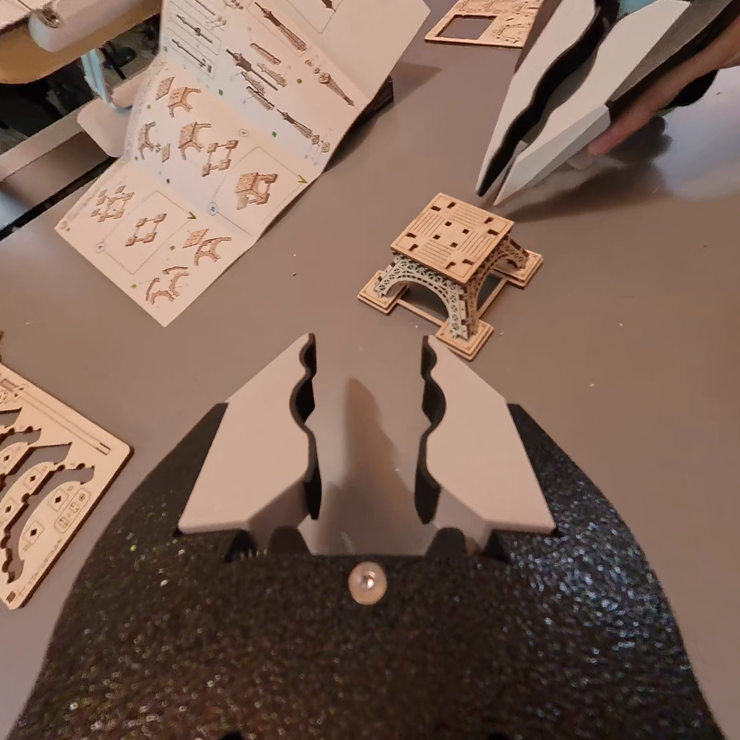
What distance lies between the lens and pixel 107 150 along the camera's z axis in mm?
337

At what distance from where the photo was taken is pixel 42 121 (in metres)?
1.320

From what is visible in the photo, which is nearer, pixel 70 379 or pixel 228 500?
pixel 228 500

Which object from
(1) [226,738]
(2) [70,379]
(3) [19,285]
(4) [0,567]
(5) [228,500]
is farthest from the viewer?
(3) [19,285]

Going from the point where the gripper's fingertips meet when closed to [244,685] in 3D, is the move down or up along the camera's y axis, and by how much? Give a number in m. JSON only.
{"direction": "down", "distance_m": 0.055}

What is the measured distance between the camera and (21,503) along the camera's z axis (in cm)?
18.2

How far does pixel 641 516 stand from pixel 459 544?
130 mm

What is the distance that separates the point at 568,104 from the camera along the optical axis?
0.167m

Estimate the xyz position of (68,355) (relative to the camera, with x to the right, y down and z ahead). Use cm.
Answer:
(-22.1, -1.0, 22.8)

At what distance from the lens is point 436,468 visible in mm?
74

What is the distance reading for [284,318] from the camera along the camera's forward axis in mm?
211

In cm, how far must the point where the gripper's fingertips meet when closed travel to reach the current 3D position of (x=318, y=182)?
18.9

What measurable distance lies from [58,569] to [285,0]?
16.50 inches

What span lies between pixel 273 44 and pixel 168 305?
0.726 ft

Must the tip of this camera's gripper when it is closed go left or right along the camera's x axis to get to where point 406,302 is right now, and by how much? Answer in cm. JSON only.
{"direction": "right", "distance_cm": 2.3}

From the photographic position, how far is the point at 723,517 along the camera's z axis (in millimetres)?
130

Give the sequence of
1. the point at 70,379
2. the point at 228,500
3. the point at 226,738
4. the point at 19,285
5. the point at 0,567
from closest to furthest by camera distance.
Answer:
the point at 226,738
the point at 228,500
the point at 0,567
the point at 70,379
the point at 19,285

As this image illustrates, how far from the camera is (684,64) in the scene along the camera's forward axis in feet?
0.511

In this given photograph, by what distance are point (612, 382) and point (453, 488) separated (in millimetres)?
140

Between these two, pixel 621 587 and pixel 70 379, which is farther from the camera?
pixel 70 379

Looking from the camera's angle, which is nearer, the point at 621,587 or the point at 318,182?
the point at 621,587

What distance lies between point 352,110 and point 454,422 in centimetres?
29.6

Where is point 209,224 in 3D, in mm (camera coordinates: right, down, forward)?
(-131, -118, 253)

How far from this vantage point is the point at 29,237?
0.299 metres

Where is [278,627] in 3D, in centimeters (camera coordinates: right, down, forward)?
(-1.3, 3.8, 4.5)

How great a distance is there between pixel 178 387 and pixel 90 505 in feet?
0.255

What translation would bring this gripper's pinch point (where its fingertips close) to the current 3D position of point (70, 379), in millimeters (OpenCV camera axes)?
(-211, 21, 66)
